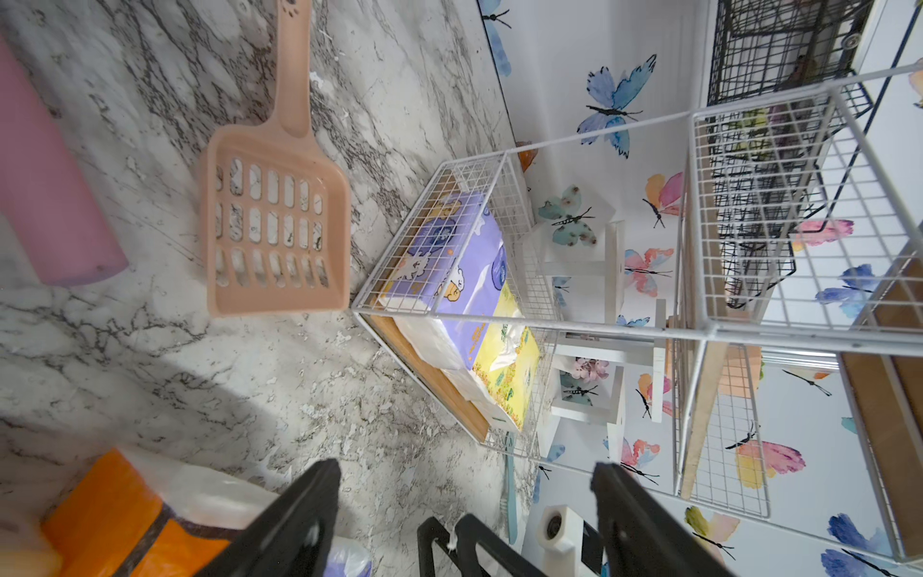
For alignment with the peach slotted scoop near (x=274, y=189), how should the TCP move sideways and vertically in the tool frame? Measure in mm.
122 to the left / 51 up
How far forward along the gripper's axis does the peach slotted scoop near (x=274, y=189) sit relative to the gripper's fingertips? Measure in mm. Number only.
151
